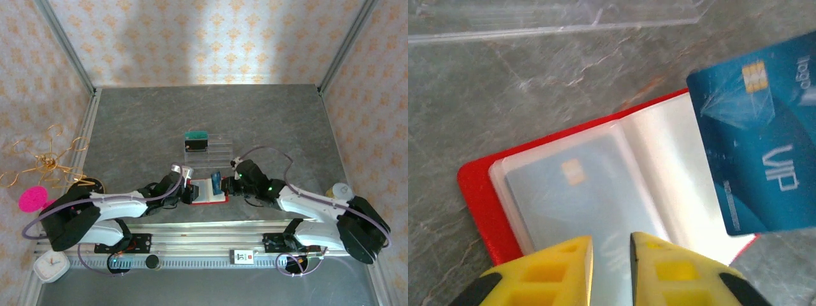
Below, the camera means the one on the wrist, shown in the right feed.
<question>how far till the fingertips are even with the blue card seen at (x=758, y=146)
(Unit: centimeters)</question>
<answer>Approx. 3.4 centimeters.</answer>
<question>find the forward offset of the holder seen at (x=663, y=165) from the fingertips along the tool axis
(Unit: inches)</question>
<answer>Approximately 1.9 inches.</answer>
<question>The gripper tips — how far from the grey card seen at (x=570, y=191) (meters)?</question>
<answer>Close to 0.030 meters.</answer>
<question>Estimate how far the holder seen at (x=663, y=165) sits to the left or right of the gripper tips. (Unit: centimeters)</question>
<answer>It comes to 2.7 centimeters right.</answer>
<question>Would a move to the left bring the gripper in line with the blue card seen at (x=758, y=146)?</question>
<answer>nope</answer>
